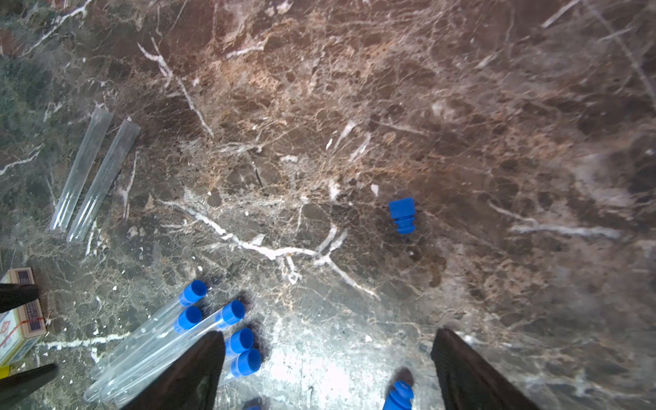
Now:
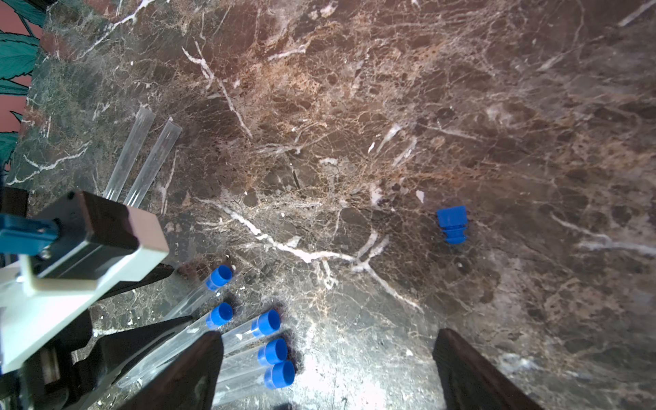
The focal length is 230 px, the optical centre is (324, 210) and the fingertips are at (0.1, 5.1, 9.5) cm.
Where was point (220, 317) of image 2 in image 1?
[188, 320]
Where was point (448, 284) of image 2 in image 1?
[401, 271]
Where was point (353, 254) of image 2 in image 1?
[315, 248]
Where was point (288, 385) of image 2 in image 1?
[255, 375]
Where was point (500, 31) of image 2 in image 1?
[443, 30]
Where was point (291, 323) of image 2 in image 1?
[258, 320]
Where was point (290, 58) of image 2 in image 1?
[249, 56]
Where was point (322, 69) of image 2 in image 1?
[280, 67]
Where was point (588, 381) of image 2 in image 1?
[519, 350]
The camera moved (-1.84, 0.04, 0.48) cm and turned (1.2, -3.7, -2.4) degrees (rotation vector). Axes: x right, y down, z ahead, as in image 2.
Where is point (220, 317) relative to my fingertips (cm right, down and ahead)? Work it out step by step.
Same point in image 1: (188, 320)
Lens distortion: small
Without the rotation = (188, 320) rotated by (-1.2, 3.7, 2.4) degrees = (202, 317)
Parallax in x = 202 − 220 = -18 px
Pixels from centre = 202 − 324 = -122 px
Depth = (focal length × move right − pixels from centre × move ahead) / parallax = (230 × (-1.84) − (-122) × 0.48) / (-18) = (-423.2 − (-58.56)) / (-18) = -364.64 / (-18) = 20.3 cm
Right of the camera ≈ -9.2 cm
Down from the camera ≈ 8.8 cm
Offset = (right, down, depth) − fingertips = (-9.2, 8.8, 20.3) − (0.1, 5.1, 9.5) = (-9.3, 3.7, 10.8) cm
Would closing now pinch that exact spot? no
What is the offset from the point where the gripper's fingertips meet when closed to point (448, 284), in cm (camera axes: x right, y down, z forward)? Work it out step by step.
Same point in image 1: (401, 271)
Lens distortion: small
Without the rotation = (401, 271) rotated by (-1.2, 3.7, 2.4) degrees = (416, 281)
Parallax in x = 416 − 448 = -32 px
Pixels from centre = 416 − 324 = 92 px
Depth = (focal length × move right − pixels from centre × move ahead) / parallax = (230 × (-1.84) − 92 × 0.48) / (-32) = (-423.2 − 44.16) / (-32) = -467.36 / (-32) = 14.6 cm
Right of the camera ≈ 7.8 cm
Down from the camera ≈ 4.4 cm
Offset = (right, down, depth) − fingertips = (7.8, 4.4, 14.6) − (0.1, 5.1, 9.5) = (7.7, -0.7, 5.1) cm
Would closing now pinch that exact spot? no
